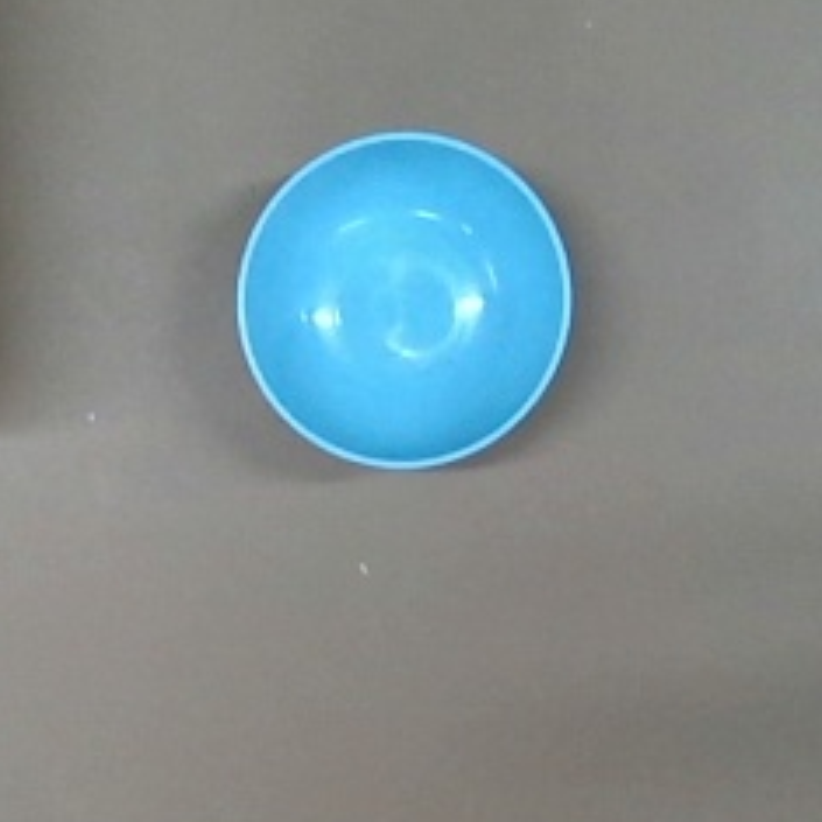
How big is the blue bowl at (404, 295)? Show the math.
Physical size ≈ 13.9 cm
Edge pixels: (405, 134), (405, 466)
Size in pixels = 466 - 134 = 332 px
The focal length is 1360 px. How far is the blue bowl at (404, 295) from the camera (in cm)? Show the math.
Depth = focal length * physical size / size in pixels = 1360 * 13.9 / 332 = 56.9 cm
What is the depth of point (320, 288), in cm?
58.7
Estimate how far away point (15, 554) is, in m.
0.622
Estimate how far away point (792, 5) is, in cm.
58.3
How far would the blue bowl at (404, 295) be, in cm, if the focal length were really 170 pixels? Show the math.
Depth = focal length * physical size / size in pixels = 170 * 13.9 / 332 = 7.1 cm
